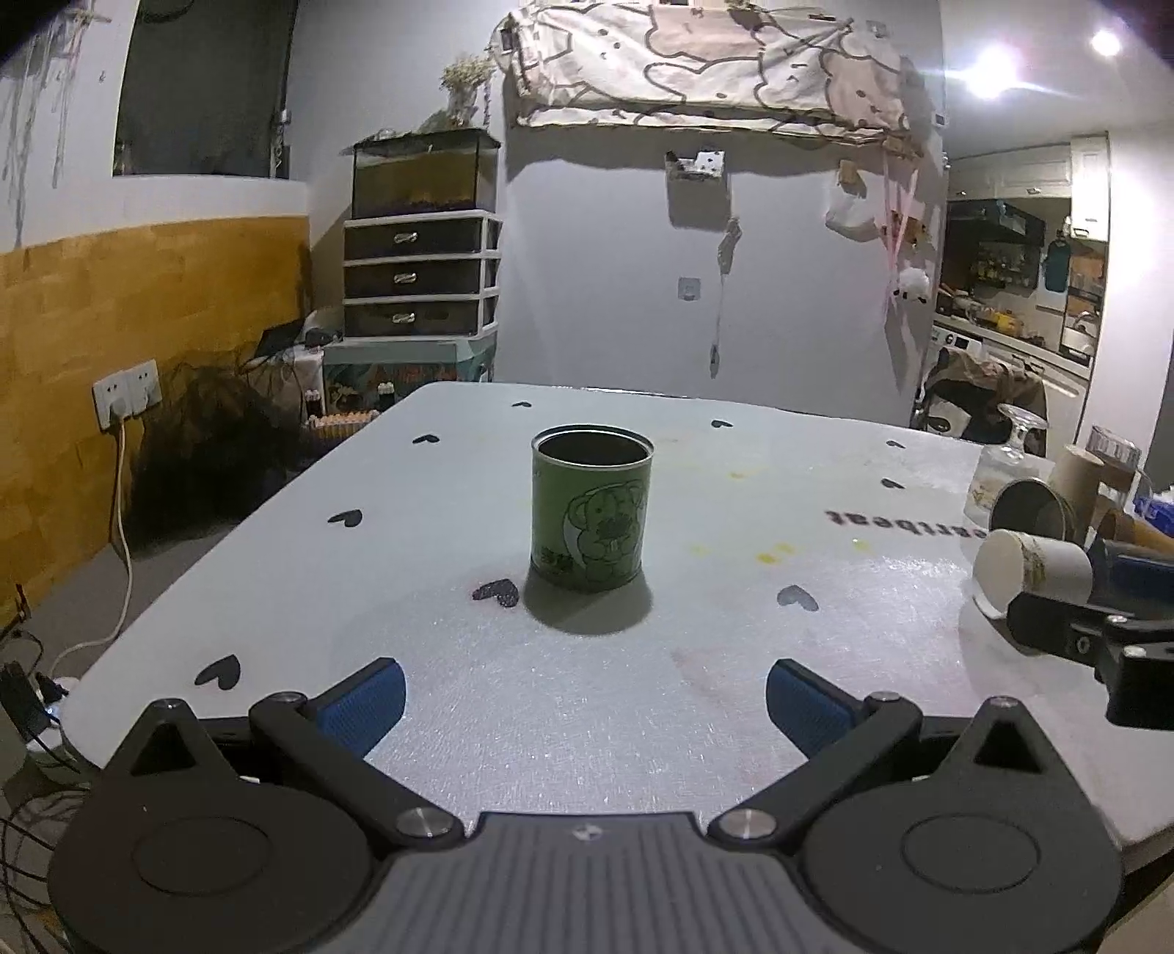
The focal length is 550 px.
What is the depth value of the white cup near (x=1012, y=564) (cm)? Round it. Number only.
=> 29
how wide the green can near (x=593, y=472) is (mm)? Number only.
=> 66
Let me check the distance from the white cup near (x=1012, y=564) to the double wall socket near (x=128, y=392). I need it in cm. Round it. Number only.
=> 120
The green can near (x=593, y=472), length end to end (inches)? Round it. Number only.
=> 4
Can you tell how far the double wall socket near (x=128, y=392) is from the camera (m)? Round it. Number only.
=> 0.69
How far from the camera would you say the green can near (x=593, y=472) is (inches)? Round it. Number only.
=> 12
